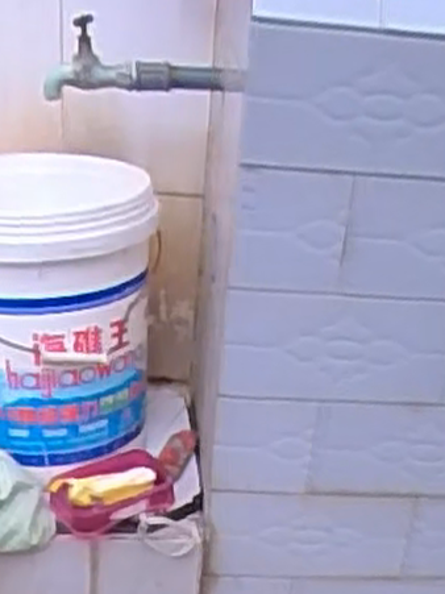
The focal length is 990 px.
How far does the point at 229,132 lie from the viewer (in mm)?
1358

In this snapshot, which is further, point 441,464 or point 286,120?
point 441,464

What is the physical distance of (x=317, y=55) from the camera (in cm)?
102.7

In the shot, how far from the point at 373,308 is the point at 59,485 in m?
0.450

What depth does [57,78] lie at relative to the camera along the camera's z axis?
123.2 centimetres

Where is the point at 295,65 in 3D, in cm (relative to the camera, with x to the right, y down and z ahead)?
(7.3, -22.6, 103.4)

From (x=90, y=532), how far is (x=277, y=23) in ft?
2.035

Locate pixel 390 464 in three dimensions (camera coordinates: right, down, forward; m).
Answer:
(0.214, 0.212, 1.240)

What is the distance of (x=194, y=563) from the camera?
1.243 meters

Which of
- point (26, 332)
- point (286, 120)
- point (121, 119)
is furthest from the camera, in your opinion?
point (121, 119)

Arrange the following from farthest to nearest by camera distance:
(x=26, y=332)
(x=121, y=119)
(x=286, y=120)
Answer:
1. (x=121, y=119)
2. (x=26, y=332)
3. (x=286, y=120)

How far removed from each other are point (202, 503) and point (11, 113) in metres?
0.576

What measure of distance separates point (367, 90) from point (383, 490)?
0.503 m

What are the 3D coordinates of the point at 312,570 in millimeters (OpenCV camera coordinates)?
(123, 372, 1308)

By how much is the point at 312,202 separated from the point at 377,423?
30.4cm

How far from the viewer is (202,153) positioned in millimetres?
1417

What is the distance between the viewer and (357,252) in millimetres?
1122

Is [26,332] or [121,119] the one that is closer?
[26,332]

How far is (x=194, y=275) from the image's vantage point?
164.4cm

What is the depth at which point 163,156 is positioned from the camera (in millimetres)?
1413

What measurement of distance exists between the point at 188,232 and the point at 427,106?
58.3 cm

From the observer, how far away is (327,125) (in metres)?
1.057
